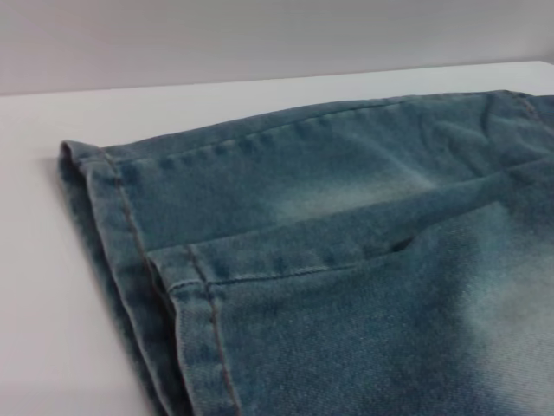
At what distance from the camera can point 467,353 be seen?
23.0 cm

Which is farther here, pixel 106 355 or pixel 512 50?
pixel 512 50

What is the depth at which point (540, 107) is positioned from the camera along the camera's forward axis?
1.469 ft

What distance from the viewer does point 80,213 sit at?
227 millimetres

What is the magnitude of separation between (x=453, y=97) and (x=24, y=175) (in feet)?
1.043

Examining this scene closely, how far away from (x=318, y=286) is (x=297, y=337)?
0.029m

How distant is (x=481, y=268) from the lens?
0.271m

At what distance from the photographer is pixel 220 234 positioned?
0.240 meters

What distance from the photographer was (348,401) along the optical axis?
0.198 meters

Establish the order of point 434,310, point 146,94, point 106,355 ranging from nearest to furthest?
point 106,355 → point 434,310 → point 146,94

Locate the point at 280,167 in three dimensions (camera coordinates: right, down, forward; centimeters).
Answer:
(0.5, -2.4, 29.0)

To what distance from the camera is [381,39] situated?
15.77 inches

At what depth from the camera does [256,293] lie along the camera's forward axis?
0.708ft

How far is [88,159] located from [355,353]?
142 mm

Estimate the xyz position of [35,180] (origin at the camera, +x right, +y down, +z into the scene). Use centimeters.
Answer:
(-10.5, -1.3, 23.7)

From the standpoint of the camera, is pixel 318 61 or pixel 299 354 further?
pixel 318 61

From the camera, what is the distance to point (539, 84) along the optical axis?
0.514m

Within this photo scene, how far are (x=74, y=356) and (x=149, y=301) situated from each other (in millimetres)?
33

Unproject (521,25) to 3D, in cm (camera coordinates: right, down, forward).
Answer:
(23.2, -17.2, 49.4)

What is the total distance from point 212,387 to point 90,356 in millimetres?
44

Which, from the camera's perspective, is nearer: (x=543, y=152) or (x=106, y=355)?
(x=106, y=355)

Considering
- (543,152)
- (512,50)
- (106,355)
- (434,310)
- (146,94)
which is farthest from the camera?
(512,50)

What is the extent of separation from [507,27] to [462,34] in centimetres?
6.1
